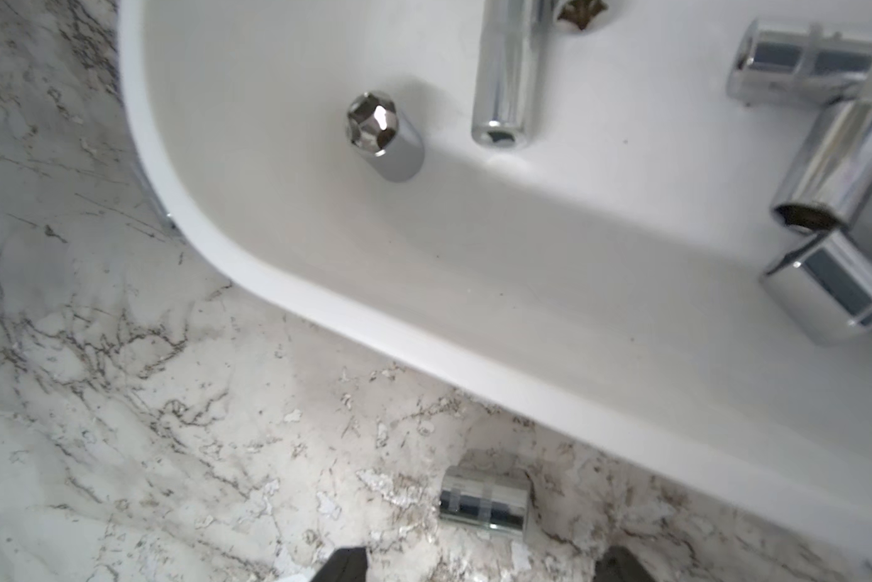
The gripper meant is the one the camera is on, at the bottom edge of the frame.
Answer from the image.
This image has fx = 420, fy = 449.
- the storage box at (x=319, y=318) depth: 6.9 centimeters
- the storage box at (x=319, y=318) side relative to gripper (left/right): left
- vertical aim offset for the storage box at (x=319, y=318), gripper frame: up 5.9 centimeters
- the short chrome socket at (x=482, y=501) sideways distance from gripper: right 0.3 centimeters
